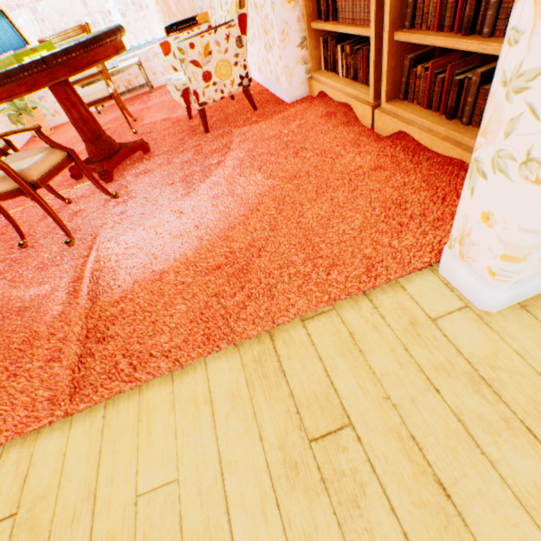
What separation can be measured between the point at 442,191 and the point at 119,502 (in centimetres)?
223

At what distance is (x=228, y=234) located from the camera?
1.99 meters

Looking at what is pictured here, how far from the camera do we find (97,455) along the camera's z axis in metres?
1.21

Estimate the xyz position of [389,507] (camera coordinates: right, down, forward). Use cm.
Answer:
(37, 74, 90)

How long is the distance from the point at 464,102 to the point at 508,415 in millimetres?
1674

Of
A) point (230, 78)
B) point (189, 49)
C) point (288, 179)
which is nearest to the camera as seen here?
point (288, 179)

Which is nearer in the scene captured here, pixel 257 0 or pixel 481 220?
pixel 481 220

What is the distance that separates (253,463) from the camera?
41.8 inches

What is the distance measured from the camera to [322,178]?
7.16 ft

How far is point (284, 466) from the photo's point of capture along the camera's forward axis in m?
1.03

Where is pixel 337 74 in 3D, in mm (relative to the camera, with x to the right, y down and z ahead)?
(677, -1981, 2885)

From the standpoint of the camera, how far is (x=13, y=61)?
2517mm

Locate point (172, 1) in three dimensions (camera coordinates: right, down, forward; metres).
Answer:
(-1.80, -4.94, 5.17)

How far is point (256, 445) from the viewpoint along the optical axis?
1.10 m

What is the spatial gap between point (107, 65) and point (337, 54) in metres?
4.75

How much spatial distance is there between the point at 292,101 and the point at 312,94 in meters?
0.26

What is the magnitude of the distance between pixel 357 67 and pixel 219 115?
1.91 m

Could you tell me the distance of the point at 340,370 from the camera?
3.98 ft

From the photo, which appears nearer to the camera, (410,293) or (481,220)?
(481,220)

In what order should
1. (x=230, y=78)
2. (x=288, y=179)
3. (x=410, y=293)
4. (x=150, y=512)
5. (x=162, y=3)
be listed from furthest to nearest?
1. (x=162, y=3)
2. (x=230, y=78)
3. (x=288, y=179)
4. (x=410, y=293)
5. (x=150, y=512)

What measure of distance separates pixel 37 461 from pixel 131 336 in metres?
0.64

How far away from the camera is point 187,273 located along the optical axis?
6.03 feet

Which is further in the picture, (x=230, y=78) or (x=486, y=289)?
(x=230, y=78)
